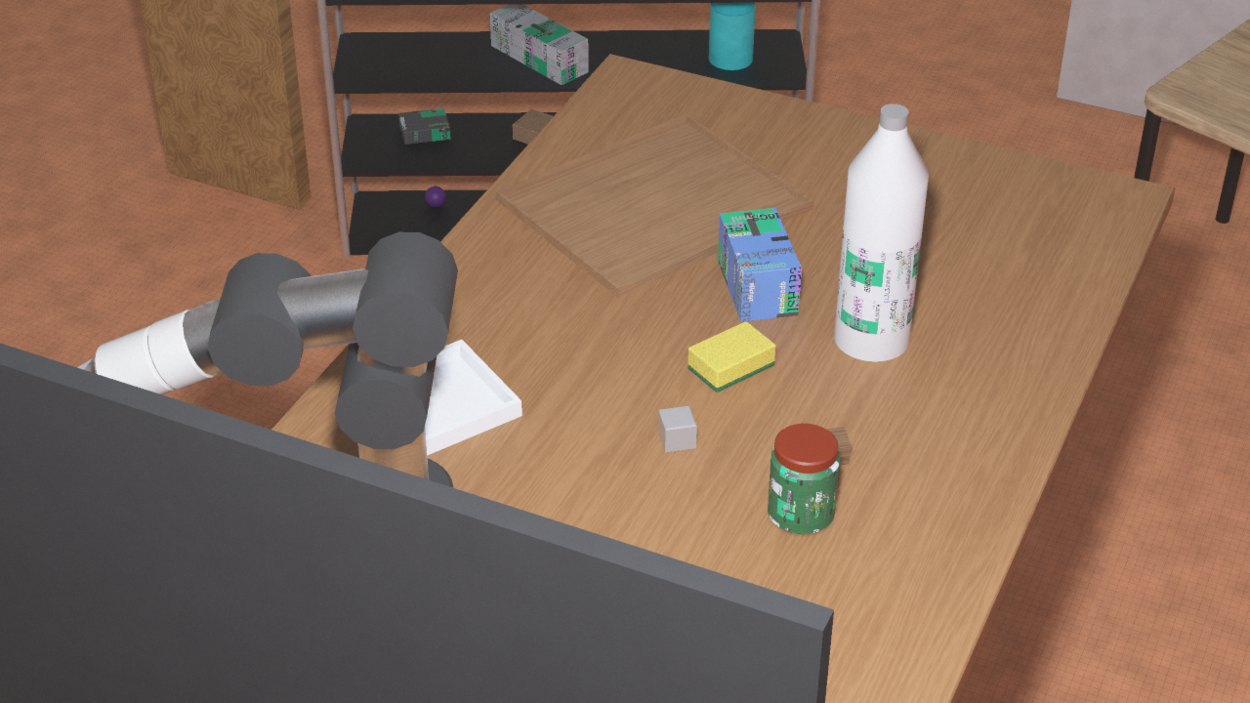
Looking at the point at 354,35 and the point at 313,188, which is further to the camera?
the point at 313,188

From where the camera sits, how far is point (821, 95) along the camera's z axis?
178.08 inches

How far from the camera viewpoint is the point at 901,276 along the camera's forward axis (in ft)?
7.561

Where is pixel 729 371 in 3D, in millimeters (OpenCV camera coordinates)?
(117, 23, 2320)

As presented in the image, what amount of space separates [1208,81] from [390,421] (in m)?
2.170

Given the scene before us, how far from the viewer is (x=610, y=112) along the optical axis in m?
2.792

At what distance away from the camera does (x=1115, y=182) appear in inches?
104.96

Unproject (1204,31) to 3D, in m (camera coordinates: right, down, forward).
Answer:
(1.205, -0.665, 4.278)

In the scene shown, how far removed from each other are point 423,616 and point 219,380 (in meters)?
2.395

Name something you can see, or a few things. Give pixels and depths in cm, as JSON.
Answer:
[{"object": "jar", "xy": [804, 478], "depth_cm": 209.5}, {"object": "box", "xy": [759, 265], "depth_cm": 240.0}]

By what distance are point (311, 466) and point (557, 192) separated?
128.8 cm

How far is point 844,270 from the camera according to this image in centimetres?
232.8

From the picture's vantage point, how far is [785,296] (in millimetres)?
2419

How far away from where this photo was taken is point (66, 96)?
177.42 inches

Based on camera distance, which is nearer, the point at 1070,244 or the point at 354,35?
the point at 1070,244

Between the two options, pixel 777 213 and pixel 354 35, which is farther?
pixel 354 35

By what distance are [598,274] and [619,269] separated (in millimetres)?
34

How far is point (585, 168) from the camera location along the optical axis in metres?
2.680
